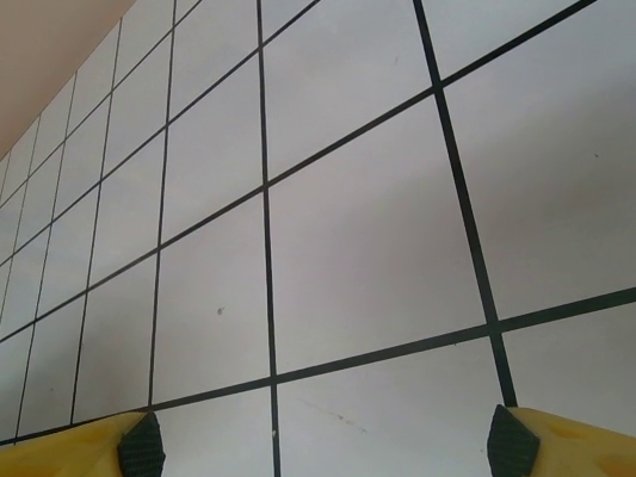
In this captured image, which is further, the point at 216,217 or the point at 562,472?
the point at 216,217

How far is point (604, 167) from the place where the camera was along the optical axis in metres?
0.142

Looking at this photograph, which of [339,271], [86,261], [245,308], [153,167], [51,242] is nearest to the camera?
[339,271]

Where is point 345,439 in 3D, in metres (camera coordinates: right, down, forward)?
(0.010, 0.075, 0.171)

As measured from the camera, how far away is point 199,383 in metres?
0.237

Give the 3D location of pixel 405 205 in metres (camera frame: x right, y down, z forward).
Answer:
(0.034, -0.013, 0.186)

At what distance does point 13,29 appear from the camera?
521mm

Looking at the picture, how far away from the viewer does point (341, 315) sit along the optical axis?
7.48 inches

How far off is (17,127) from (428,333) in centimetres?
68.6

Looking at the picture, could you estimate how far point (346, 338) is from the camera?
0.607 ft

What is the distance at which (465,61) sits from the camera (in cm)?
18.8

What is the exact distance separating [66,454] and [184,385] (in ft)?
0.599

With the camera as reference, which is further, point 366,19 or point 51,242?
point 51,242

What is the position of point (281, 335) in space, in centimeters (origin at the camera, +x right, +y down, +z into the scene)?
(-1.7, 4.4, 20.9)

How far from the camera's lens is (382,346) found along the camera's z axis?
173 millimetres

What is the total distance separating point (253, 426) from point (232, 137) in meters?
0.165

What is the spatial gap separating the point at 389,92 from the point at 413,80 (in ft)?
0.038

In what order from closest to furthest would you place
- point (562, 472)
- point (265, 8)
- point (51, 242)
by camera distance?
point (562, 472) → point (265, 8) → point (51, 242)

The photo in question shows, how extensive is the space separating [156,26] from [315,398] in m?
0.368

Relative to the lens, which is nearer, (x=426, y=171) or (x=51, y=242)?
(x=426, y=171)

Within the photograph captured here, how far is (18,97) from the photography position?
601mm

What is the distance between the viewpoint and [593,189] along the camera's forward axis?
0.465ft

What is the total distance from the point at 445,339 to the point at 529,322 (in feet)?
0.091
